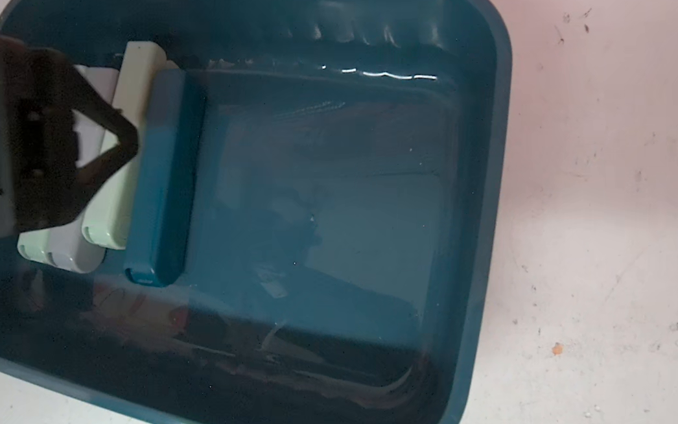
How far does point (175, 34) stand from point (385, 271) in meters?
0.23

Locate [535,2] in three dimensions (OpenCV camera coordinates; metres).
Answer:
(0.134, -0.133, 0.301)

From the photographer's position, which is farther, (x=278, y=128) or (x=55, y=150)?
(x=278, y=128)

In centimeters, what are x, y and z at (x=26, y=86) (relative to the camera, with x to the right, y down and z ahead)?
(-12.1, -4.5, 16.9)

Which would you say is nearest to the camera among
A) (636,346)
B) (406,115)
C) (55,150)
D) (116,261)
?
(55,150)

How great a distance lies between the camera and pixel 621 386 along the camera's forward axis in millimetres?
243

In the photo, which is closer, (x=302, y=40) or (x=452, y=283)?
(x=452, y=283)

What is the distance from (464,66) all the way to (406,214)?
0.09m

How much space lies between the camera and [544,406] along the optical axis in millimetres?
249

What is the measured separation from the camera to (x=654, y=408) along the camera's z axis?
23.7 cm

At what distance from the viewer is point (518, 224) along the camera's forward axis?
27.2cm

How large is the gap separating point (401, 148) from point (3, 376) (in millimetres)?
341

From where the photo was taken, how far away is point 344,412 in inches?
10.35

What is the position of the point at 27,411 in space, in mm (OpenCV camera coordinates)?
(-232, 139, 320)

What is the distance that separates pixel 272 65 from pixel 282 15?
0.04m

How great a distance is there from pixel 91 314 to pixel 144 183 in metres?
0.11

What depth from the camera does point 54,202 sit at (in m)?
0.18

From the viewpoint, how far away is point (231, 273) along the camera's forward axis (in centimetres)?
30.6

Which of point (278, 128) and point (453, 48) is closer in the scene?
point (453, 48)

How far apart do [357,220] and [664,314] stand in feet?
0.61

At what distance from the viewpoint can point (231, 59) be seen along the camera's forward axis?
13.28 inches

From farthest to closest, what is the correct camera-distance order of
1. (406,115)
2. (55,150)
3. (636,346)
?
(406,115)
(636,346)
(55,150)

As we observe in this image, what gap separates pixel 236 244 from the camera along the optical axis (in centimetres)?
30.9
